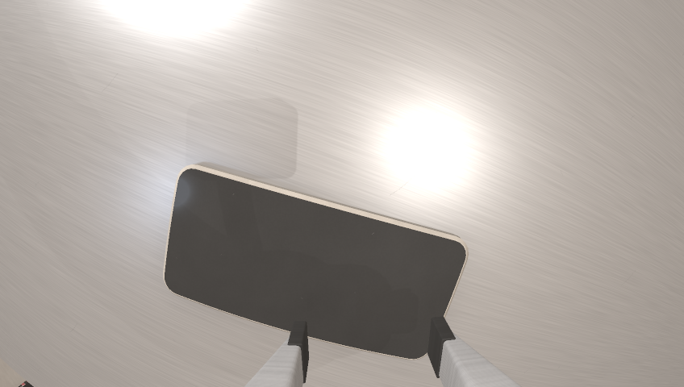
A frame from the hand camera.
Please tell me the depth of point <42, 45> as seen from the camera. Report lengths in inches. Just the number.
6.4
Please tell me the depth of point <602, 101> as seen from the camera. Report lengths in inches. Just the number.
6.3
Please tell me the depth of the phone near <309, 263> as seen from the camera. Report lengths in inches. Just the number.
6.6
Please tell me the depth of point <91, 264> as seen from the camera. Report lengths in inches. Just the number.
7.1
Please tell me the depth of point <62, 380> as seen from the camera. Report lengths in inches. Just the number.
7.8
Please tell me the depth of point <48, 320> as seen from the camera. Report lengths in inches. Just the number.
7.4
